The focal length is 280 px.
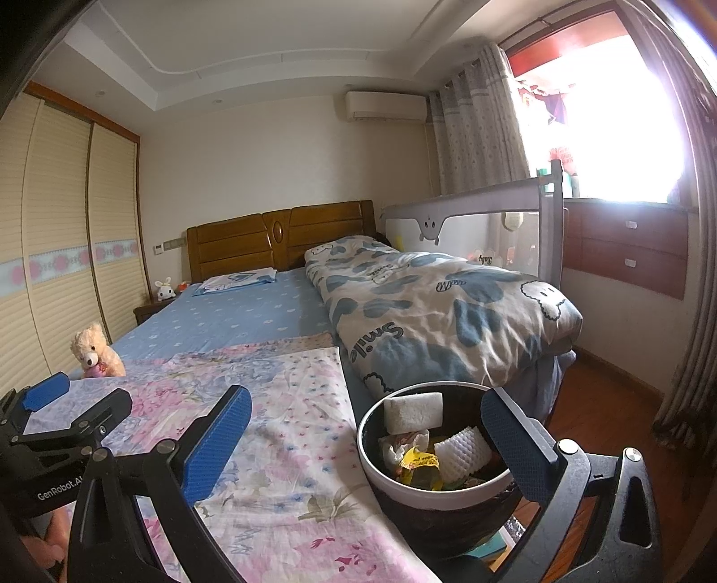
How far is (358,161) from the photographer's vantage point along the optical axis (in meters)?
2.38

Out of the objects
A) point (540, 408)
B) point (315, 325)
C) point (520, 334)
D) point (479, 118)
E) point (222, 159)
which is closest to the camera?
point (520, 334)

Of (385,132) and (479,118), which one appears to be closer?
(479,118)

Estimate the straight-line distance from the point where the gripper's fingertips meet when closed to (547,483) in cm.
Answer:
9.2

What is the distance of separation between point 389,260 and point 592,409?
4.328 ft

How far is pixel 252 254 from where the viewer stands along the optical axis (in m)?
2.31

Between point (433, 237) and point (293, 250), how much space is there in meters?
1.35

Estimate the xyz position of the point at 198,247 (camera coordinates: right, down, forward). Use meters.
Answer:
(-1.538, -0.558, 2.180)

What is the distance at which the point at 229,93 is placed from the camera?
5.442 ft

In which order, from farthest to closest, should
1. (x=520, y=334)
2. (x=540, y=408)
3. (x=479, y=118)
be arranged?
1. (x=479, y=118)
2. (x=540, y=408)
3. (x=520, y=334)

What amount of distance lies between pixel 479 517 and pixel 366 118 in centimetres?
293.4

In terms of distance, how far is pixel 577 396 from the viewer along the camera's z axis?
1046mm

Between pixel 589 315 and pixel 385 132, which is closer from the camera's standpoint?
pixel 589 315

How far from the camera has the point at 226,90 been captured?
5.254ft

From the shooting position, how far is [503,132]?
1.43 metres

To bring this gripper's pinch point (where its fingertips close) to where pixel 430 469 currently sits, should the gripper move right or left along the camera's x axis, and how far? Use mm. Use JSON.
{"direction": "right", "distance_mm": 69}

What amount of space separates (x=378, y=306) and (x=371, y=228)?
1.91 metres

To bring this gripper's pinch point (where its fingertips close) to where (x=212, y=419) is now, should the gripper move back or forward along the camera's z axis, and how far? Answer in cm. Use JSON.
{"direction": "back", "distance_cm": 4.7}

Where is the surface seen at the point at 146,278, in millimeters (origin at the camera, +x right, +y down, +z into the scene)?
(-2202, -302, 2140)

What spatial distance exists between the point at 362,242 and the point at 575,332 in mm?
1829

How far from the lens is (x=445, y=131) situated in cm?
219.6

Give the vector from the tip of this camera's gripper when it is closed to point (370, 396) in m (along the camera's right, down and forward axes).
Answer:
(0.010, 0.145, 0.419)

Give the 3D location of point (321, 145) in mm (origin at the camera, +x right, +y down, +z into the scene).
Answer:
(-413, -1536, 2270)

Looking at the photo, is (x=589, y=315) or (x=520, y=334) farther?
(x=589, y=315)

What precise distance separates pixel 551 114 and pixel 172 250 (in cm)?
355.1

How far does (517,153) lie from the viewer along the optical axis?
1394mm

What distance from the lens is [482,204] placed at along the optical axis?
102.3 centimetres
